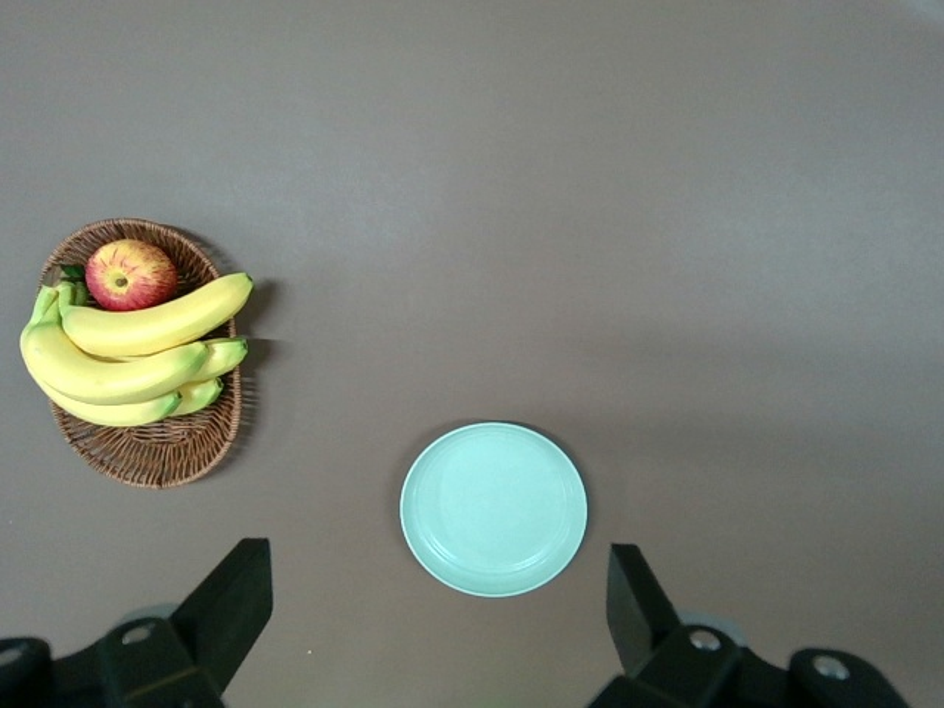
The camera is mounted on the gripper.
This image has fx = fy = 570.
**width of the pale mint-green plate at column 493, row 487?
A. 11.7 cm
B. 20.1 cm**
B. 20.1 cm

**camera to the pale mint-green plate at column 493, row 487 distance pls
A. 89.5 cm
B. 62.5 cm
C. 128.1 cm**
B. 62.5 cm

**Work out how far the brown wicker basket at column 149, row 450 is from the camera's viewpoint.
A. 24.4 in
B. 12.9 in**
A. 24.4 in

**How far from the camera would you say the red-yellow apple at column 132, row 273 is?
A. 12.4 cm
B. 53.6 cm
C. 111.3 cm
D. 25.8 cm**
B. 53.6 cm

